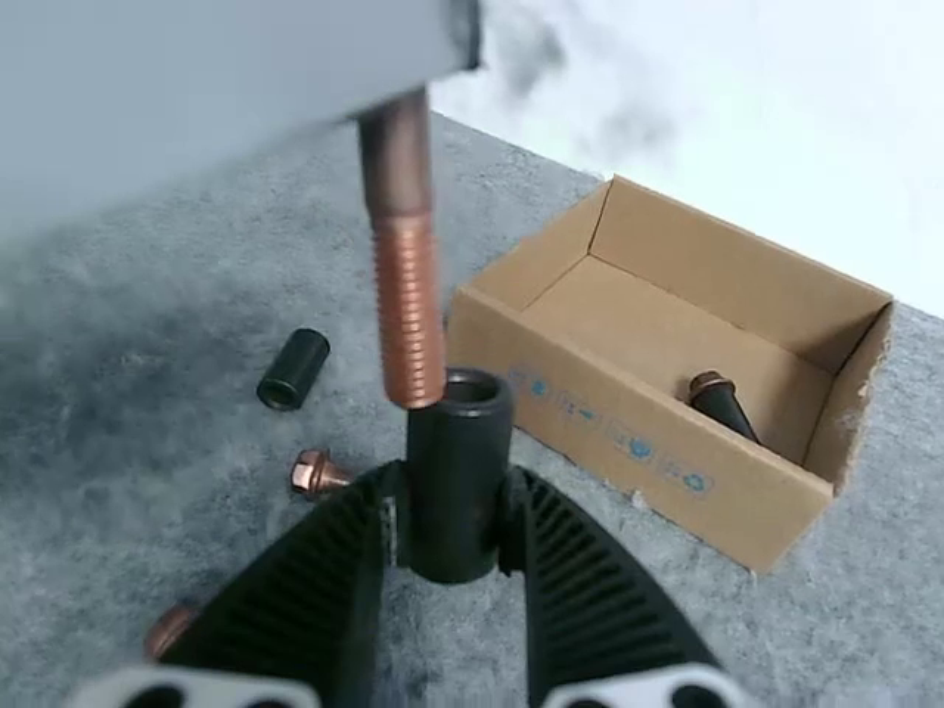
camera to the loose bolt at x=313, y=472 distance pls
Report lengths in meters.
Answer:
0.229 m.
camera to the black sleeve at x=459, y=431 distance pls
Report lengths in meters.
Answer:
0.116 m.
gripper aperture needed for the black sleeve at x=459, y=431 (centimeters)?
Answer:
1.9 cm.
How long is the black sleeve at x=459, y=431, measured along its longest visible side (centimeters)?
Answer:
4.1 cm.
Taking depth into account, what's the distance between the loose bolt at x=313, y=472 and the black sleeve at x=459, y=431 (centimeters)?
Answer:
12.8 cm.
